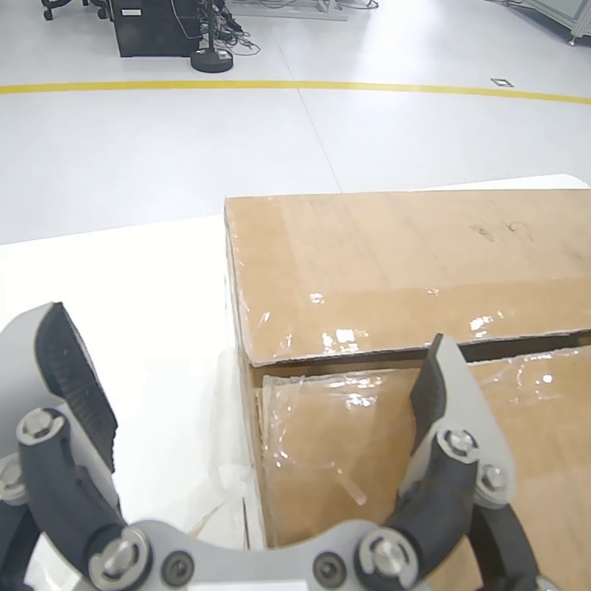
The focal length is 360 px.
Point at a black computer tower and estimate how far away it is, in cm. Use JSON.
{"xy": [153, 1], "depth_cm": 195.0}
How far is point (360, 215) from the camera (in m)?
0.194
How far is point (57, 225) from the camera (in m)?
1.318
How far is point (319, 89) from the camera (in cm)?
206.2
